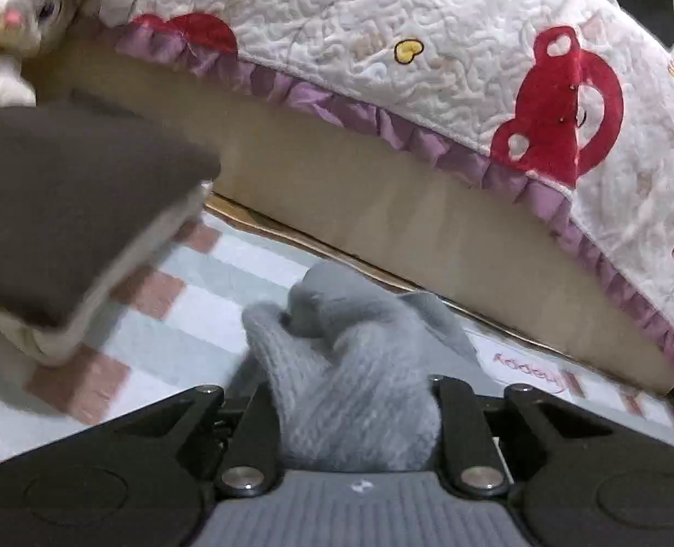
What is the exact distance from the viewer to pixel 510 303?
2.102ft

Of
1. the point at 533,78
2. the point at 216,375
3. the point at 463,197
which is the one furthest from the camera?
the point at 463,197

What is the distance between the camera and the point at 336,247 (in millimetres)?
626

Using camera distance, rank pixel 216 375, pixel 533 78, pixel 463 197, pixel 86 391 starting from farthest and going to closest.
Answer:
1. pixel 463 197
2. pixel 533 78
3. pixel 216 375
4. pixel 86 391

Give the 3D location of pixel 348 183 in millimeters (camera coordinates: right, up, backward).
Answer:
(16, 132, -580)

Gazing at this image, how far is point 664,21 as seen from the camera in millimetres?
1132

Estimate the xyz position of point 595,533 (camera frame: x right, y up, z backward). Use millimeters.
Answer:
(38, -40, -42)

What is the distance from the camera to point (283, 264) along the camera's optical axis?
50.5 centimetres

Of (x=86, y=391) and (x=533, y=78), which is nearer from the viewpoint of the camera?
(x=86, y=391)

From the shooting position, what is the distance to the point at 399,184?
1.884 feet

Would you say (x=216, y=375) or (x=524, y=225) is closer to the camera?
(x=216, y=375)

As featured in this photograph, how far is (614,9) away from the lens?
1.414 feet

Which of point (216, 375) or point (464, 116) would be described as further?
point (464, 116)

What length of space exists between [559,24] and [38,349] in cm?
71.0

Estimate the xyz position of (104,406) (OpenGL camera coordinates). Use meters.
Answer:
(-0.166, -0.095, -0.243)

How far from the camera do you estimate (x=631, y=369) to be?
680 mm

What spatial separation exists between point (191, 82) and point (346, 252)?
35.2 cm

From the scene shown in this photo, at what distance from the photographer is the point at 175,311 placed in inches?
13.94

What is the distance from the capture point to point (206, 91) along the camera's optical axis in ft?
1.739

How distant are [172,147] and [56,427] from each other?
26.8 cm

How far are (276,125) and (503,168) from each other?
331 mm

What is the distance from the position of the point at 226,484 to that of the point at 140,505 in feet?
0.052

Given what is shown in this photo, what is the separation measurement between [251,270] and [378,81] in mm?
293
